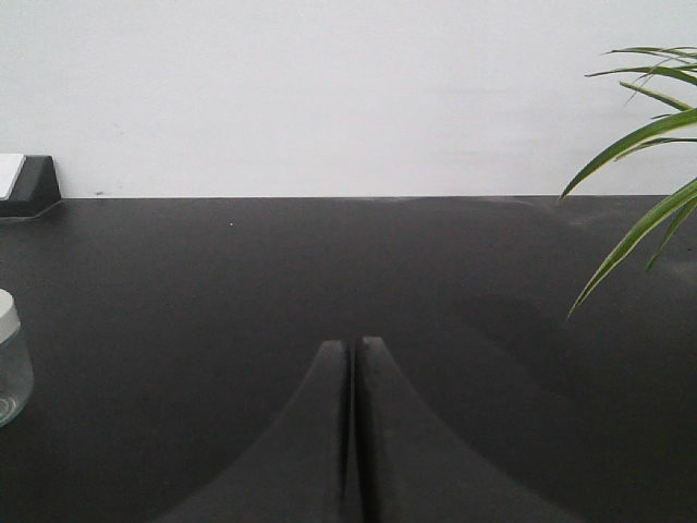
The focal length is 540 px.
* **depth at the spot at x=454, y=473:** 6.9 centimetres
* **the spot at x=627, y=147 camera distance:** 52.3 centimetres
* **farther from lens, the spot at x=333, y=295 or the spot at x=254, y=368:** The spot at x=333, y=295
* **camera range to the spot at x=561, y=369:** 44.4 centimetres
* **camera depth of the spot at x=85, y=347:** 46.9 centimetres
